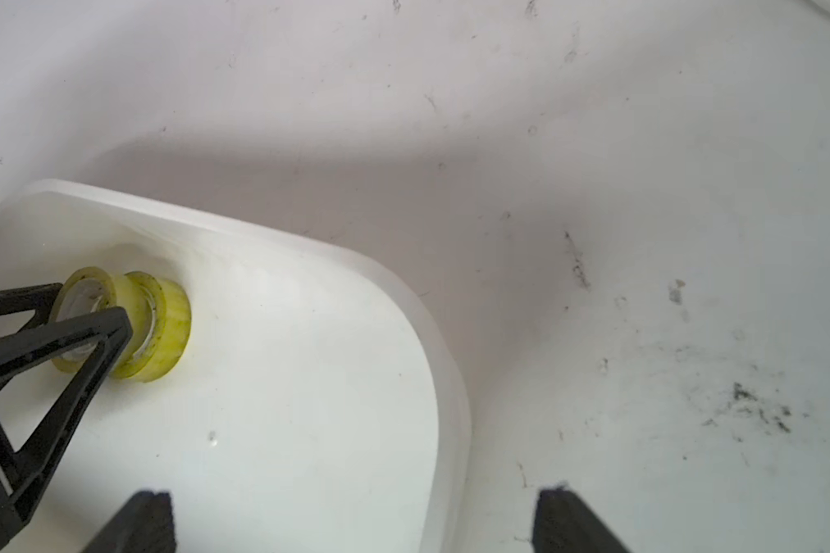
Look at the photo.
Looking through the camera, the tape roll at (161, 349) is about 258 millimeters away.
Along the tool axis, the shallow white plastic bin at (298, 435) sits beyond the tool tip by 104 millimeters.
The TCP must translate sideways to align with the shallow white plastic bin, by 22 millimeters to the left.
The sideways correction needed to align the end effector with the tape roll at (161, 349) is 88 millimeters to the left.
